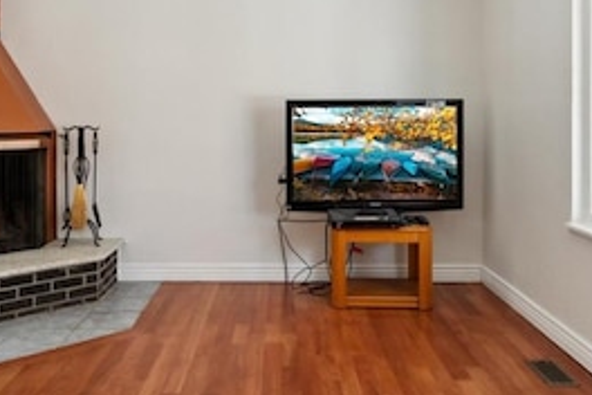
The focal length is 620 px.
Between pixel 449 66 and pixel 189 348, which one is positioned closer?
pixel 189 348

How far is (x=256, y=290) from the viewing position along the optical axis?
13.7 ft

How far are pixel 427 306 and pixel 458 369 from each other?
832 mm

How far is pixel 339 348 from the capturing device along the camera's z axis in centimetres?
317

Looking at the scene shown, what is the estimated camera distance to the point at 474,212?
430cm

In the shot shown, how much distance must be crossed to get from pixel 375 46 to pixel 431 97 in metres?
0.52

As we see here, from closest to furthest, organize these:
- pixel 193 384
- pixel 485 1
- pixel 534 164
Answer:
pixel 193 384
pixel 534 164
pixel 485 1

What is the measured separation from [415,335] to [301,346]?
605 millimetres

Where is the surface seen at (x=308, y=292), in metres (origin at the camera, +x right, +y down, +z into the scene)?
(0.08, 0.57, 4.12)

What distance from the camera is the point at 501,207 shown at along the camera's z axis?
3954 millimetres

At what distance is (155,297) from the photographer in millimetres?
4019

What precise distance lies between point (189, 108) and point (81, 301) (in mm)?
1370

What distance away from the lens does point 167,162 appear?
4.28 meters

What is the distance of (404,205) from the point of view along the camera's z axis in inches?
154

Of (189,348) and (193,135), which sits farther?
(193,135)

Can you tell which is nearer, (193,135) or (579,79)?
(579,79)

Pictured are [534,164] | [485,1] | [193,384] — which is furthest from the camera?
[485,1]

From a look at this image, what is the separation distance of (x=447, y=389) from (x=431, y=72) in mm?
2209

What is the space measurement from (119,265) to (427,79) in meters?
2.43

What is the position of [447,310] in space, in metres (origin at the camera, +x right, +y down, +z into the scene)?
(0.88, 0.62, 3.74)

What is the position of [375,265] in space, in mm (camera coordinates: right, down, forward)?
(543, 430, 4337)

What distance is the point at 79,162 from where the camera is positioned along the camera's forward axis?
4.15m

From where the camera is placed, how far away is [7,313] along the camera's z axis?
11.8 feet
